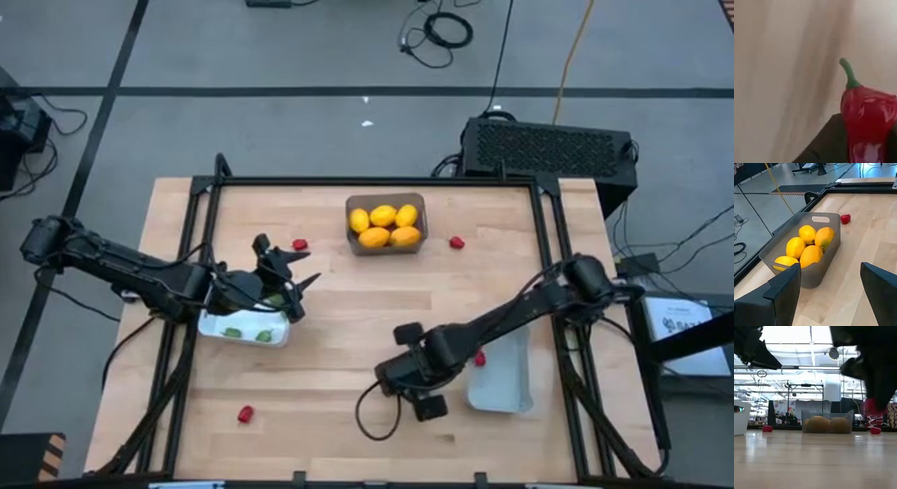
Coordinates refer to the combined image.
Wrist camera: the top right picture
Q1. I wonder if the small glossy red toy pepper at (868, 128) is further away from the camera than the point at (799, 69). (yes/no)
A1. No

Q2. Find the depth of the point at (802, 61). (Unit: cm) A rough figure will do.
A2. Approx. 16 cm

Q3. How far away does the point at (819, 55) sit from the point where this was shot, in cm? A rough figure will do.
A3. Approx. 16 cm

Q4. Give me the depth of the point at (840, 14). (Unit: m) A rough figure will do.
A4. Approx. 0.15 m

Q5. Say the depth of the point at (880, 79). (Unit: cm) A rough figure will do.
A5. Approx. 15 cm

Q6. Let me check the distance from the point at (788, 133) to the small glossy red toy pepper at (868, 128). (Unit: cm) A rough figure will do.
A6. Approx. 8 cm

